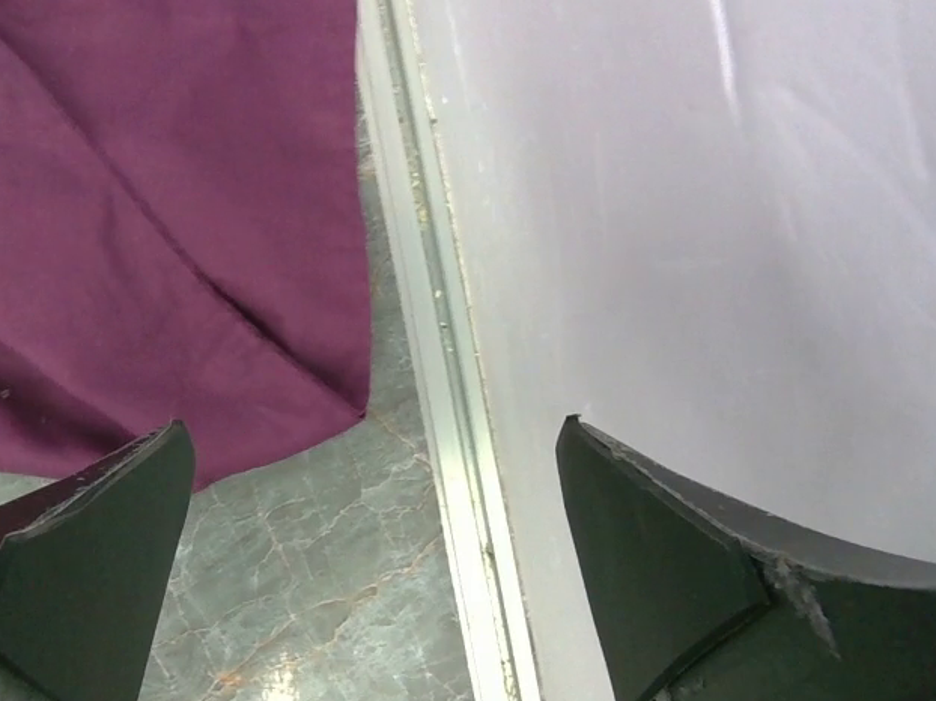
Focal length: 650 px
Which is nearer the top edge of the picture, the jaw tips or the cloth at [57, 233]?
the cloth at [57, 233]
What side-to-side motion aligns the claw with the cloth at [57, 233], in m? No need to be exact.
left 0.13 m
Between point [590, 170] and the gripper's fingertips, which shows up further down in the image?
the gripper's fingertips
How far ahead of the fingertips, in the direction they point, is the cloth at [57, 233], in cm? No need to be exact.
12 cm
